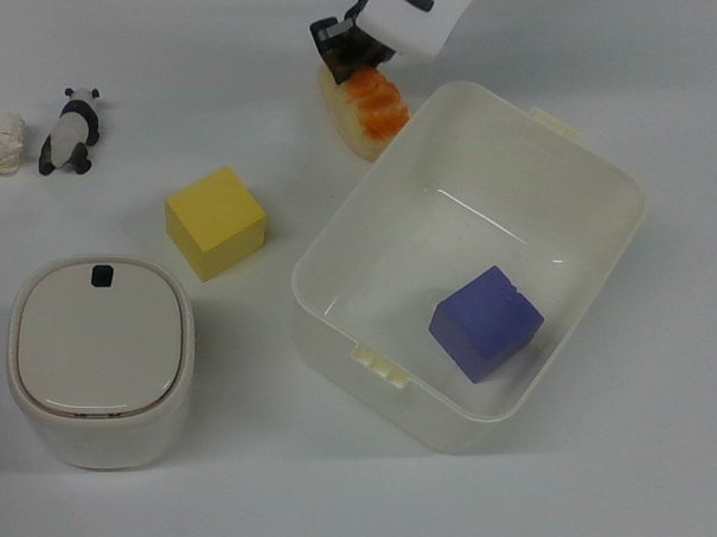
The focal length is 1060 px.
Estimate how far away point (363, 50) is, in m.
0.890
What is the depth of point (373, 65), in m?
0.947
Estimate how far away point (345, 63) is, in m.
0.921
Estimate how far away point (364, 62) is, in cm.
95.9
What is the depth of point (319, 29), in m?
0.864
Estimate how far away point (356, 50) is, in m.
0.901
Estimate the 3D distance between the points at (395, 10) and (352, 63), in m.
0.173
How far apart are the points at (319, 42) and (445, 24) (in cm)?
13.9
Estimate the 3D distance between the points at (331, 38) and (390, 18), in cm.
12.0
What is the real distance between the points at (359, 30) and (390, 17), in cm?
10.7
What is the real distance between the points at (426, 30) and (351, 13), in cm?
12.1
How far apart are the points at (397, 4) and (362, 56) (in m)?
0.149
